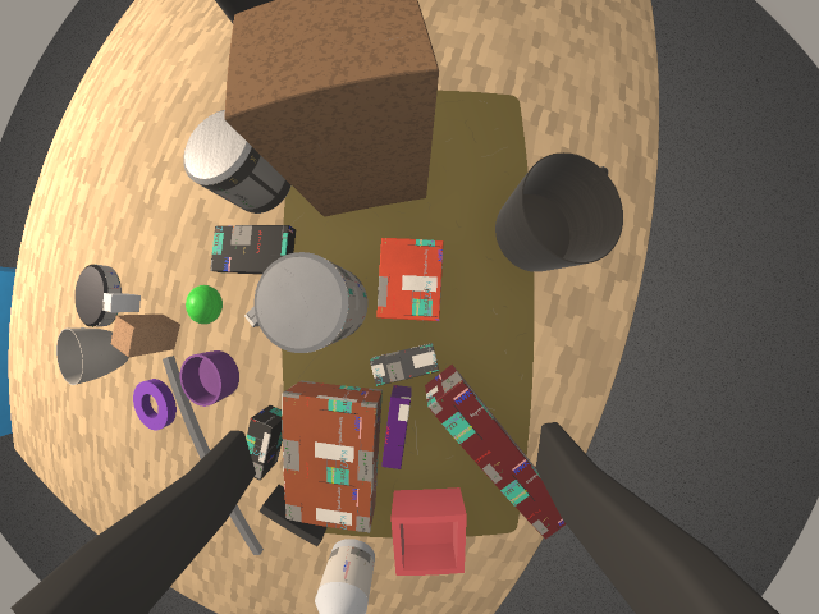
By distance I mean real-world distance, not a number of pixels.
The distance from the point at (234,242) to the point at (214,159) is 0.105 metres.
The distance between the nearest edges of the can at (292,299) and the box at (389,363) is 0.031 metres.
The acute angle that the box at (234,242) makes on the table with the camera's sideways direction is 4°.
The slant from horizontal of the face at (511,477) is 0°.
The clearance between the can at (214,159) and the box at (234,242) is 0.017 metres.
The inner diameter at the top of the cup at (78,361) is 0.064 metres.
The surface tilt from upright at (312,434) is 90°.
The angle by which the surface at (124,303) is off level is 90°.
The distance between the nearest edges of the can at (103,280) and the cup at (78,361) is 0.010 metres.
